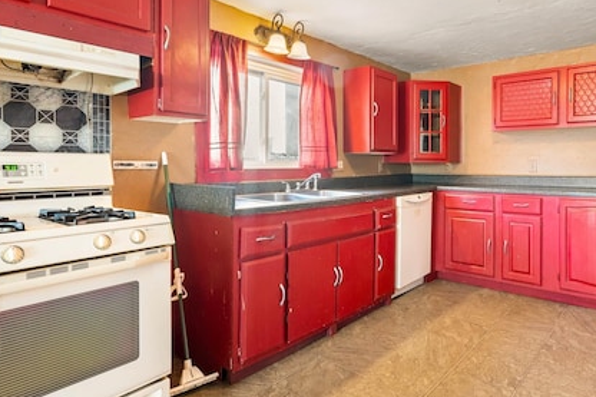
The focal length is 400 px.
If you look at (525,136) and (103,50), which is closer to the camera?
(103,50)

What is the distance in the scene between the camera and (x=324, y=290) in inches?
97.6

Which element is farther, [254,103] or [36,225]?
[254,103]

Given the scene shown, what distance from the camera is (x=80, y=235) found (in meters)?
1.46

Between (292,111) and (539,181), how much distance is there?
2.36 m

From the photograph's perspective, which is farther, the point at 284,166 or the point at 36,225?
the point at 284,166

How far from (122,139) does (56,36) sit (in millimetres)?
631

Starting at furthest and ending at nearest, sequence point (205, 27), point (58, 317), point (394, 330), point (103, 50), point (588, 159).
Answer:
1. point (588, 159)
2. point (394, 330)
3. point (205, 27)
4. point (103, 50)
5. point (58, 317)

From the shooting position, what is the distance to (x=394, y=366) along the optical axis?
220 centimetres

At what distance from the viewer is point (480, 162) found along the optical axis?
3.86 m

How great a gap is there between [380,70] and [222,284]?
2.35m

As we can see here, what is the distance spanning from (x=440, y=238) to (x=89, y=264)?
294 cm

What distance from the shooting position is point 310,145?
125 inches

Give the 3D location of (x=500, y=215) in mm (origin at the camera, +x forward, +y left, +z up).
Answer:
(3235, -1727, -144)

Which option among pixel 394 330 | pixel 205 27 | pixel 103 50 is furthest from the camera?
pixel 394 330

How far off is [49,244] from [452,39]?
10.0 feet

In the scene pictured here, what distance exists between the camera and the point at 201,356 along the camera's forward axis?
2280mm

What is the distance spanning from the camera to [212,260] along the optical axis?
217cm

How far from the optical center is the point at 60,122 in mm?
2033

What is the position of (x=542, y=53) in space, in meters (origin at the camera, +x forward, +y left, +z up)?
(3.36, -2.24, 1.33)

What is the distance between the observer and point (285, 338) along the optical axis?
2.29 metres

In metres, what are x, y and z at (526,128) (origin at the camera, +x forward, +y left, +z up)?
(3.35, -2.06, 0.63)

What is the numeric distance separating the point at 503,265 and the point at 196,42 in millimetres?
2889
